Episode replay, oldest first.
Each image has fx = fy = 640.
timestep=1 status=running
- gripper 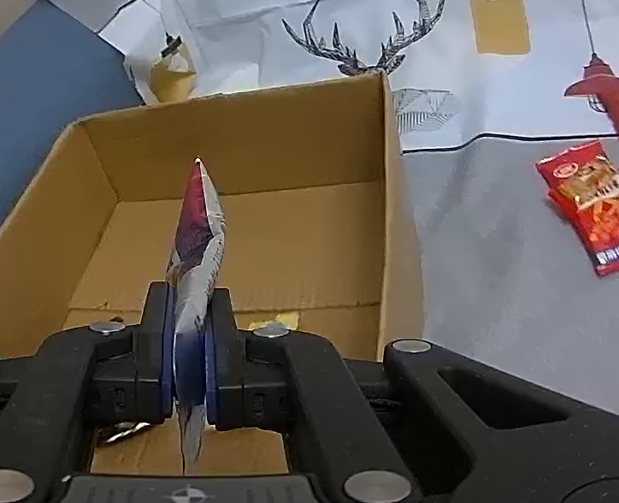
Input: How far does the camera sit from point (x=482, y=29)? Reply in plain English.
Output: From where the picture was taken, point (x=482, y=29) is about 0.643 meters away.
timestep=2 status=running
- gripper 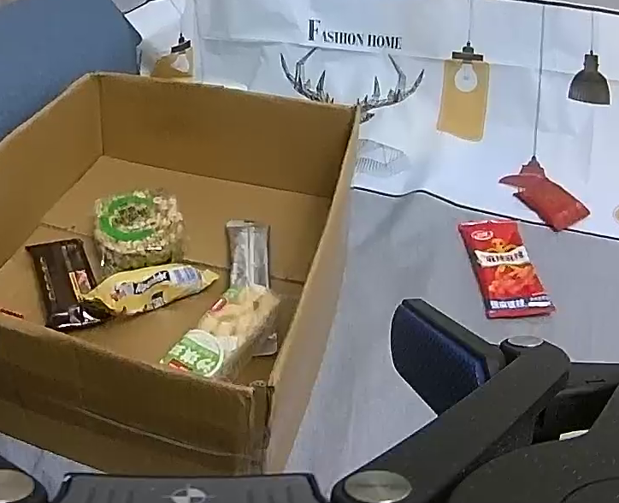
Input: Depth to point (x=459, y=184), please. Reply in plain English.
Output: Along the camera's viewing axis, point (x=459, y=184) is 0.705 meters out.
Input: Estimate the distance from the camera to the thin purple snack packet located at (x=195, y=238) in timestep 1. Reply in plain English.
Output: The thin purple snack packet located at (x=195, y=238) in timestep 1 sits 0.133 meters from the camera.
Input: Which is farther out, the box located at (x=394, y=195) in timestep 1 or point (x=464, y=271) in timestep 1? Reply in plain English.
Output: When the box located at (x=394, y=195) in timestep 1 and point (x=464, y=271) in timestep 1 are compared by camera distance, the farther is point (x=464, y=271) in timestep 1.
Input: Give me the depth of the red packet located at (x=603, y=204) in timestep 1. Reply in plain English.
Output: In camera coordinates, the red packet located at (x=603, y=204) in timestep 1 has a depth of 0.473 meters.
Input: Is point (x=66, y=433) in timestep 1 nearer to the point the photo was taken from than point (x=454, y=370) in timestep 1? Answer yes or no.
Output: Yes.
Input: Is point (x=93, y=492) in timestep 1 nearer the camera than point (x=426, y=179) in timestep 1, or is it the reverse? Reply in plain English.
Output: Between point (x=93, y=492) in timestep 1 and point (x=426, y=179) in timestep 1, the lens is nearest to point (x=93, y=492) in timestep 1.
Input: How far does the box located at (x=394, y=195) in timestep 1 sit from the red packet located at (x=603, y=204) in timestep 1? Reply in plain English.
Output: The segment joining the red packet located at (x=603, y=204) in timestep 1 and the box located at (x=394, y=195) in timestep 1 has a length of 0.209 meters.
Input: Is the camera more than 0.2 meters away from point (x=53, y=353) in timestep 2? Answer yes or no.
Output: Yes.
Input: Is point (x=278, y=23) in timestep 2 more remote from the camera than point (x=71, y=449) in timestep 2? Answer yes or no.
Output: Yes.
